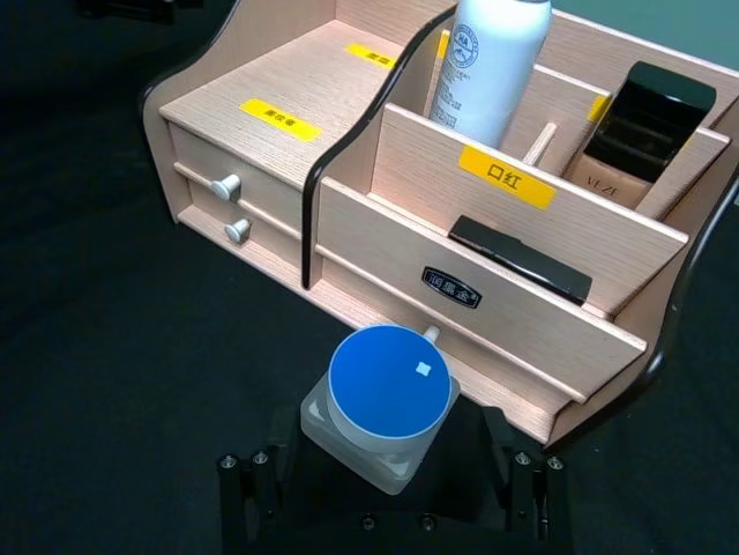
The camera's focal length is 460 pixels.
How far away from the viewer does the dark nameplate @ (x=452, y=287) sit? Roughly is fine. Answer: 214 mm
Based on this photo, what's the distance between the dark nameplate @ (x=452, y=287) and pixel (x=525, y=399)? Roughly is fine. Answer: 86 mm
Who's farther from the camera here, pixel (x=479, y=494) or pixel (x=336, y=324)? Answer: pixel (x=336, y=324)
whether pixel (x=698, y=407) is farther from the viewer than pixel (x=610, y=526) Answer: yes
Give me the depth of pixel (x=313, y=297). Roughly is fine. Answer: 278 mm
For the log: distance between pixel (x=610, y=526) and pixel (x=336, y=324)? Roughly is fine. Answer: 174 mm
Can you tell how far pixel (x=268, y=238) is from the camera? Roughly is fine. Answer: 284 mm
